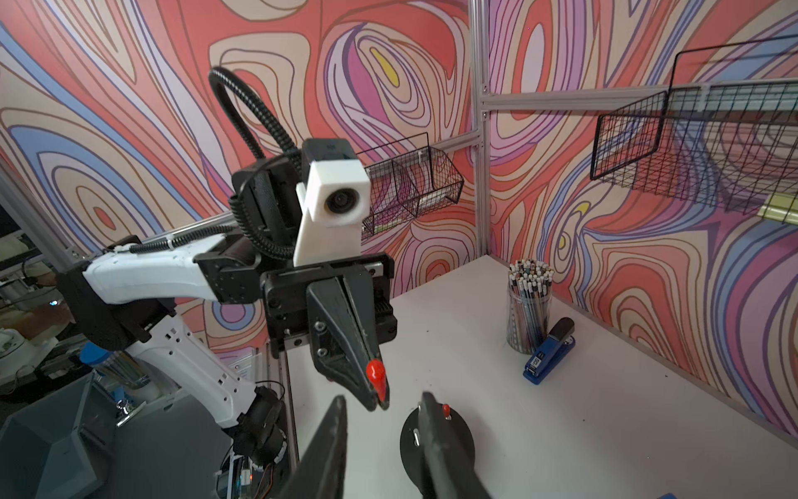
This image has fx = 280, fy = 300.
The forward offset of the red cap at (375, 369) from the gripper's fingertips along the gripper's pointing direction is 1.8 inches.
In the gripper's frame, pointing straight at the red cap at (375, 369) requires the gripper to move down.
